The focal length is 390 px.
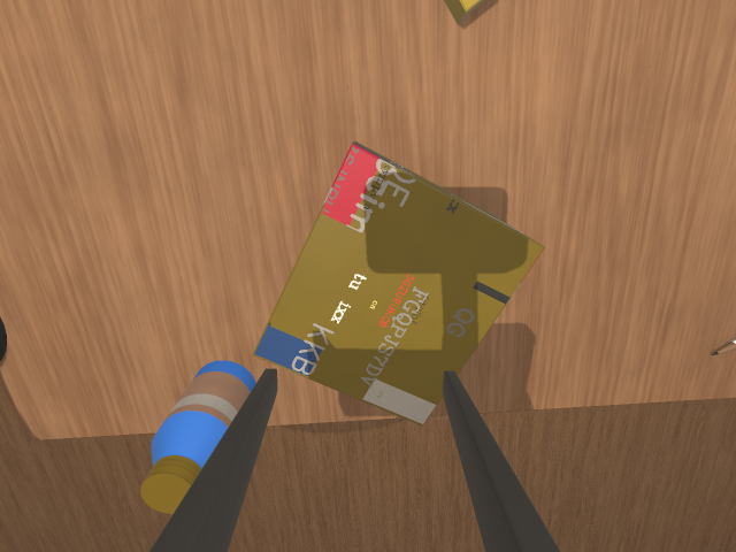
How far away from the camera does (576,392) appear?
317 millimetres

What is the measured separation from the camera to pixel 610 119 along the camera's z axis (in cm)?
24.6

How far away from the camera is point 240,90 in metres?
0.237

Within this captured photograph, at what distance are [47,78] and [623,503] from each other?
171.3cm

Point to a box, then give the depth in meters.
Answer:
[393,286], 0.198 meters

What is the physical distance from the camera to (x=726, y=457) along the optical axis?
1224 millimetres

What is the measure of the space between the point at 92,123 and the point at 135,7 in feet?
0.239

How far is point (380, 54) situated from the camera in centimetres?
23.2

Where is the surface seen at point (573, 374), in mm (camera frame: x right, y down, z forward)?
(164, 78, 311)

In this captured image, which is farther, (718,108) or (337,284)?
(718,108)

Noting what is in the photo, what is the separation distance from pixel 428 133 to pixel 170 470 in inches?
9.79

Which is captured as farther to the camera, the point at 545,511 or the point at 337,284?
the point at 545,511

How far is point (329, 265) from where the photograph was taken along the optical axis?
0.193 meters

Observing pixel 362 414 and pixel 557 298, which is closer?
pixel 557 298

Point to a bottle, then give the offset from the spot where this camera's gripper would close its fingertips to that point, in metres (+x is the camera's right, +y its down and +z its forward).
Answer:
(193,431), offset (-0.102, 0.055, 0.091)

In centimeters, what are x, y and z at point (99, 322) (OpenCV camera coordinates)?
(-20.0, 3.5, 29.0)

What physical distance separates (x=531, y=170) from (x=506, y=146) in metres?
0.024

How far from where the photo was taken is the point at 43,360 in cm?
30.0

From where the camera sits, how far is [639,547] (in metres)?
1.360
